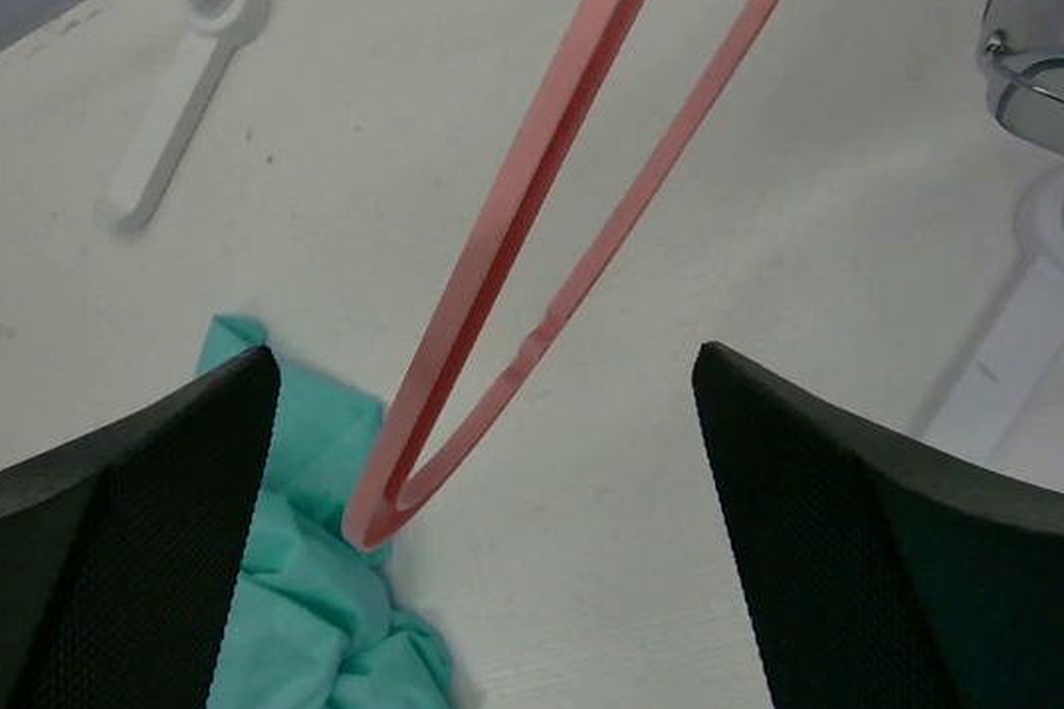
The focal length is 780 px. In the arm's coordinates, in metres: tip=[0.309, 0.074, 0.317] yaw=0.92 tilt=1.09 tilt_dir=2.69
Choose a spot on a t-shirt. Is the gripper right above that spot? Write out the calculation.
T-shirt: pixel (310, 601)
Spot straight below the gripper: (689, 382)
Offset right in the image ≈ -0.201 m
Offset up in the image ≈ -0.119 m
Image right, in the arm's axes = (cos(yaw), sin(yaw)) = (cos(0.92), sin(0.92)) = (0.606, 0.796)
Image up, in the arm's axes = (-sin(yaw), cos(yaw)) = (-0.796, 0.606)
Move = offset right × image right + offset up × image up = -0.201 × (0.606, 0.796) + (-0.119) × (-0.796, 0.606) = (-0.027, -0.232) m
New position = tip + move = (0.309, 0.074) + (-0.027, -0.232) = (0.282, -0.158) m
Distance to move = √((-0.027)² + (-0.232)²) = 0.234 m
Lined up (within 0.02 m)? 0.234 ≥ 0.02, so no
